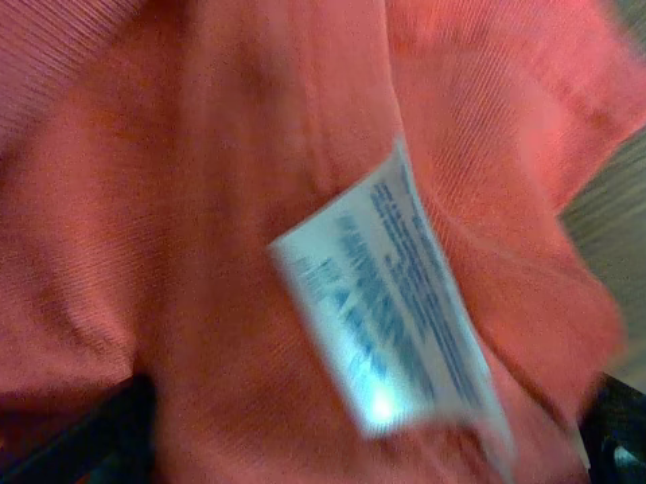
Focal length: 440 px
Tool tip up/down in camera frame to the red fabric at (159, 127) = up
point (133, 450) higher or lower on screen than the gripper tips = lower
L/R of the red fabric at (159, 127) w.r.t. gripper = left
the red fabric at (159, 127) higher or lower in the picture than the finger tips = higher
